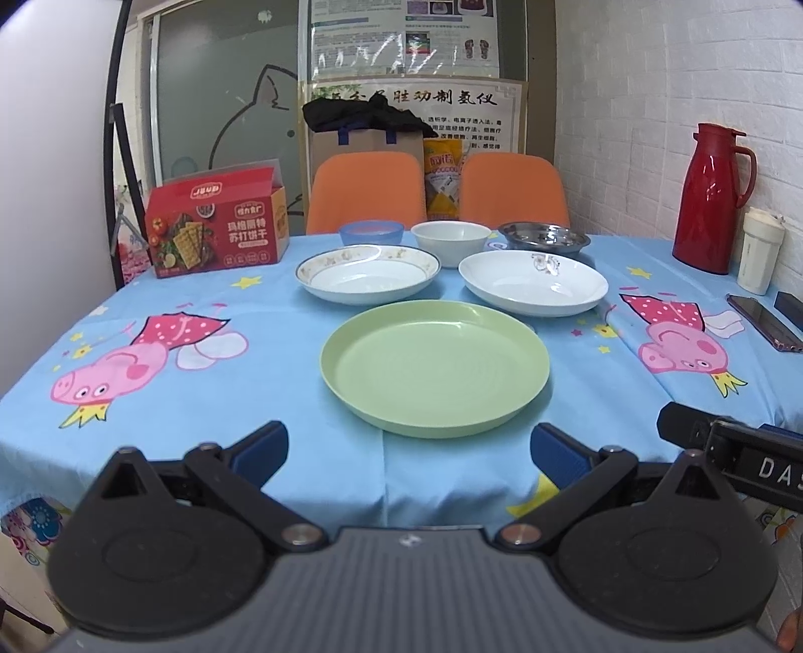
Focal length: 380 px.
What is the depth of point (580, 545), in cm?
5.3
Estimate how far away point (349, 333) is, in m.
0.331
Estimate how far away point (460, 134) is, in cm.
140.0
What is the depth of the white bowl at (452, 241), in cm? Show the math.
Physical size: about 8.9 cm
Opposite edges: (418, 244), (484, 244)
Apparent size = 484 - 418 = 66 px
Distance from the camera = focal length * physical size / apparent size = 380 * 8.9 / 66 = 51.2 cm
